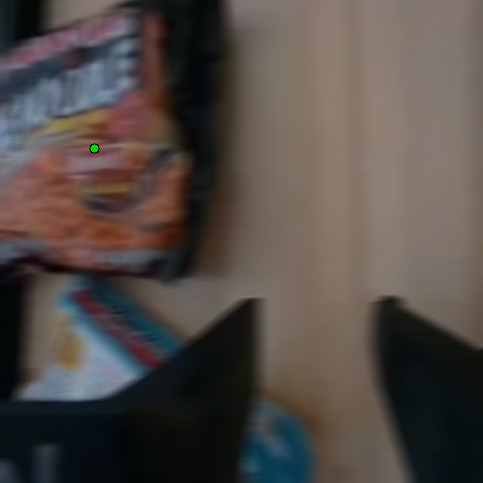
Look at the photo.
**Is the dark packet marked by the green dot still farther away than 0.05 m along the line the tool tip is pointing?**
yes

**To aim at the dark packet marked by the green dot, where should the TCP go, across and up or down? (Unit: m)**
left: 0.082 m, up: 0.034 m

